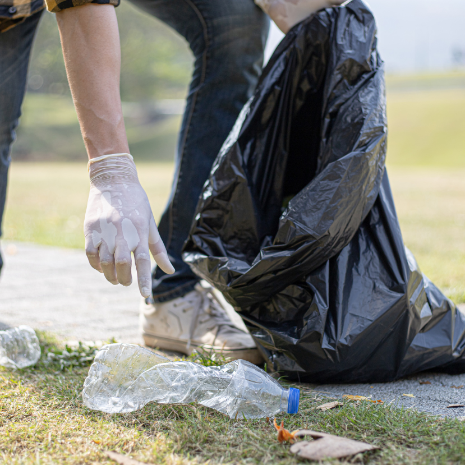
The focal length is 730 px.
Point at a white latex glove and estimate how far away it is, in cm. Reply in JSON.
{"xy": [121, 223], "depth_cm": 87.7}
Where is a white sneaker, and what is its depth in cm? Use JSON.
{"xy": [196, 326], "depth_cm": 116.0}
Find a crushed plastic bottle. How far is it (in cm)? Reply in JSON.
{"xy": [182, 385], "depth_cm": 91.2}
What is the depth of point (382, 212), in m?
1.001
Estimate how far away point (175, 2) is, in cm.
118.9
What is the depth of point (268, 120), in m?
1.074
